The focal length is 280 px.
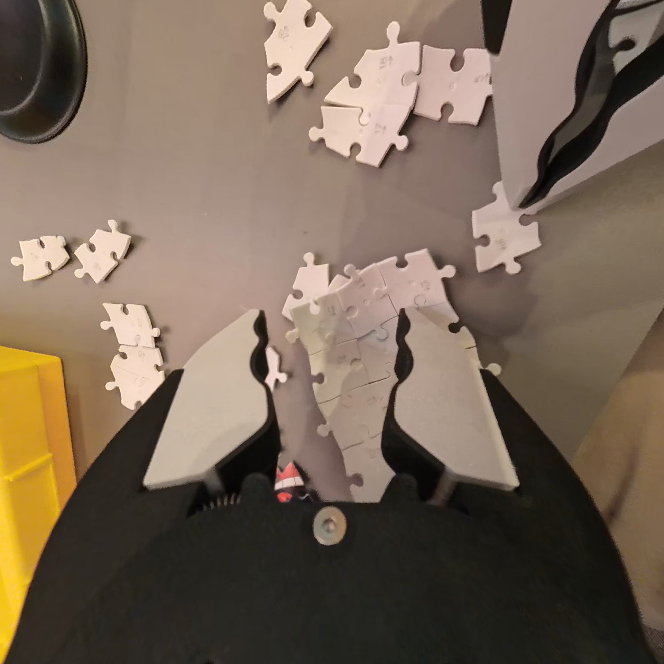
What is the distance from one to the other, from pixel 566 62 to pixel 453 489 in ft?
0.342

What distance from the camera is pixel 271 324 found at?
161 millimetres

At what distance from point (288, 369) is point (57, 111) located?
0.628 ft

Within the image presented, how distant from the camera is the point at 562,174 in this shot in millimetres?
93

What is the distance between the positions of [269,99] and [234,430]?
148 mm

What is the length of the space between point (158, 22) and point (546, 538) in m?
0.245

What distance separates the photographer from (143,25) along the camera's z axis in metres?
0.140

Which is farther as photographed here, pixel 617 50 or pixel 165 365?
pixel 165 365

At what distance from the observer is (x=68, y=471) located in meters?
0.206

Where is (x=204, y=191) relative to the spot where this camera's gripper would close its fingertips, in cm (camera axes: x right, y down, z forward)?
(-7.0, -6.7, 1.0)

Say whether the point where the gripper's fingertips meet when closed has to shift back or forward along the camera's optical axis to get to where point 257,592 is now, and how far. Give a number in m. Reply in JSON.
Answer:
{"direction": "back", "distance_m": 0.101}

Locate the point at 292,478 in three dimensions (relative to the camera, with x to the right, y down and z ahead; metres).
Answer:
(-0.025, 0.092, 0.175)

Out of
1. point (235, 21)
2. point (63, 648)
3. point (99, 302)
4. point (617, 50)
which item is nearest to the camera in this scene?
point (63, 648)

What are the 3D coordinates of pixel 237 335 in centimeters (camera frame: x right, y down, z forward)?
(-3.6, 0.1, 10.5)

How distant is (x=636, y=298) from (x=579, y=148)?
79mm

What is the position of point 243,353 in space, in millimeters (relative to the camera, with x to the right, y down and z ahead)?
(-30, 7, 95)

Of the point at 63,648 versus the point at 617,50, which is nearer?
the point at 63,648

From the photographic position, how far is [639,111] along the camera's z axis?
2.78 inches

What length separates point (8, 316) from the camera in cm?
19.7

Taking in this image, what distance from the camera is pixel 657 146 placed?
0.368ft

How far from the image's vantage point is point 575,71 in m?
0.068

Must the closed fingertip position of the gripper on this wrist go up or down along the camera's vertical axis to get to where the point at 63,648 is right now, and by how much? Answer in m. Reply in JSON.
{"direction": "down", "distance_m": 0.052}

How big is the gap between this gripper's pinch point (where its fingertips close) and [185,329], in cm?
9.6

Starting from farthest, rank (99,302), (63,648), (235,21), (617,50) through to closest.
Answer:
(99,302) → (235,21) → (617,50) → (63,648)

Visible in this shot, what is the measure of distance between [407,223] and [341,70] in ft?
0.248

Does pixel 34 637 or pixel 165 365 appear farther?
pixel 165 365

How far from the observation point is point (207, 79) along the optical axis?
14.0 cm
